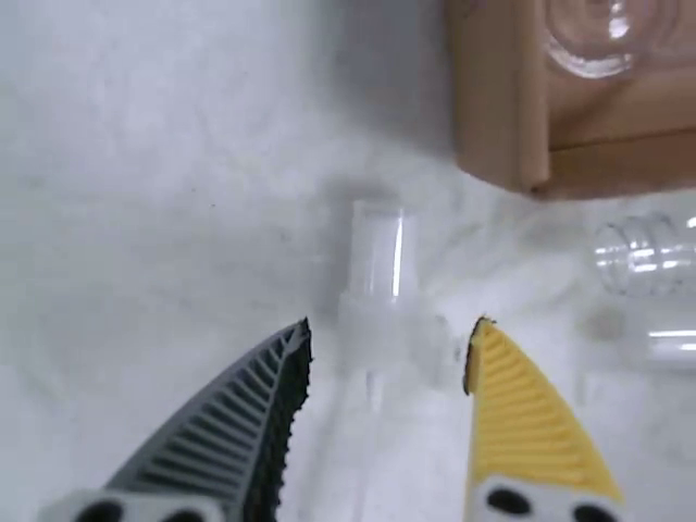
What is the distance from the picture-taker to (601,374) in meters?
0.15

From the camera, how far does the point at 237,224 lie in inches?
5.37

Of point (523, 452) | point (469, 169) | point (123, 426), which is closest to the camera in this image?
point (523, 452)

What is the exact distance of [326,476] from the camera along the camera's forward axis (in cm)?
15.5

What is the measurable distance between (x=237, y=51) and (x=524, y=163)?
8.4 cm

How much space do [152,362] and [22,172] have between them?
0.06 meters

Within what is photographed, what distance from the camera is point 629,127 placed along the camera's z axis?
0.423 ft

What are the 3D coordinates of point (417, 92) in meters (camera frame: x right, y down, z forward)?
(0.018, -0.045, 0.130)

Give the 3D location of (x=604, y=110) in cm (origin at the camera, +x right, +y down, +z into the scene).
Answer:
(6.6, -4.0, 12.8)

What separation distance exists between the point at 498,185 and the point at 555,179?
1.0 cm

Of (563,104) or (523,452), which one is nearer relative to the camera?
(523,452)

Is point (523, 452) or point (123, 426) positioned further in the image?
point (123, 426)

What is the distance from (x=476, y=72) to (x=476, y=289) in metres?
0.06

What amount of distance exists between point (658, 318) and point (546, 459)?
8.6 cm

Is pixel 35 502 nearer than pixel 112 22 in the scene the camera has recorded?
No

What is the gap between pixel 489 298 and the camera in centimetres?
14.3

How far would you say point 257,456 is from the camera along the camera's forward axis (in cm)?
8.6

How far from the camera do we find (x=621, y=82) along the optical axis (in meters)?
0.13

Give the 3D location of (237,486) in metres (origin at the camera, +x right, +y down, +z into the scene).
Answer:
(-0.018, 0.036, 0.079)

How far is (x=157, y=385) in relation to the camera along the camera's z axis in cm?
14.6

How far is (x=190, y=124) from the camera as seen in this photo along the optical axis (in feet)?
0.43

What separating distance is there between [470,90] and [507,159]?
0.03m

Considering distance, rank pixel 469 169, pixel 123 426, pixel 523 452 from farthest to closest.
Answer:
pixel 123 426
pixel 469 169
pixel 523 452
